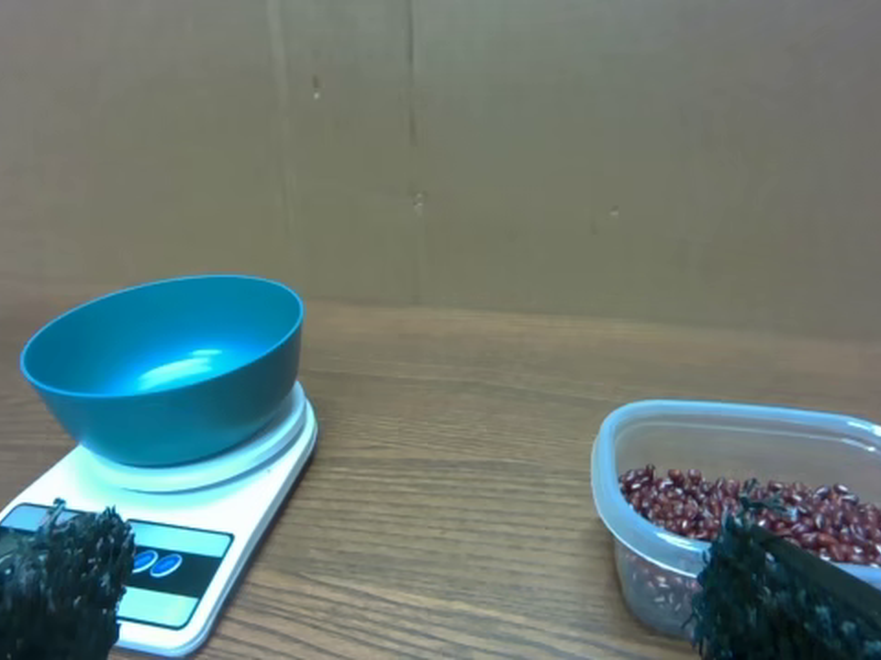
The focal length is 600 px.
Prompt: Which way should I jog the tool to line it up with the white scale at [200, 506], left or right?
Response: Should be left.

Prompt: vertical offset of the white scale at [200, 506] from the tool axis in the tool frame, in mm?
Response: Shift 164 millimeters down.

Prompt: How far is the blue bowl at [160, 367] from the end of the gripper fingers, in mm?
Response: Roughly 397 millimeters.

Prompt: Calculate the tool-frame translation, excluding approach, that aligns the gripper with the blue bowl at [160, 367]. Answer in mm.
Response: Shift 197 millimeters left and 140 millimeters down.

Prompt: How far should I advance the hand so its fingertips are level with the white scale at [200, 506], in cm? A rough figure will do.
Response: Estimated 19 centimeters.

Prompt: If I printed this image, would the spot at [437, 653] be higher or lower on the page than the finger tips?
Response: The spot at [437, 653] is lower in the image.

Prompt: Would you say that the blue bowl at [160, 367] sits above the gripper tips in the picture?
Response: Yes.

